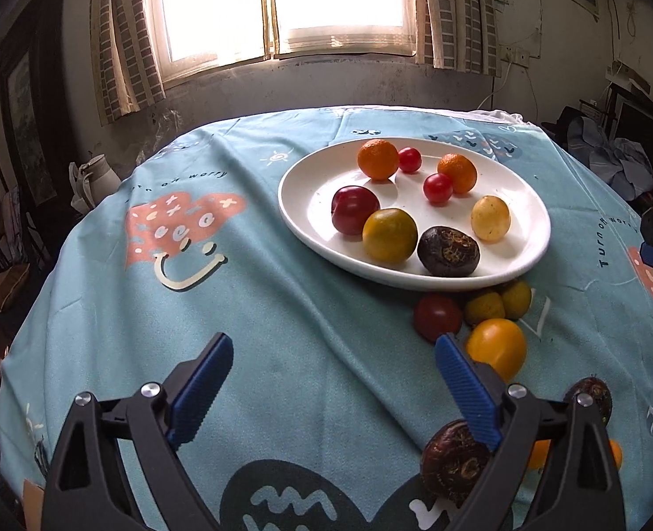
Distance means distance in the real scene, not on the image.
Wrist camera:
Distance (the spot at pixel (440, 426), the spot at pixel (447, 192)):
203 millimetres
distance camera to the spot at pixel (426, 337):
149 millimetres
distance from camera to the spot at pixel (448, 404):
123 millimetres
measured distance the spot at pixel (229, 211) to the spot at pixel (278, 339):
147 millimetres
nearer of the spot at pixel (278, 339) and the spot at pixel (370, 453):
the spot at pixel (370, 453)
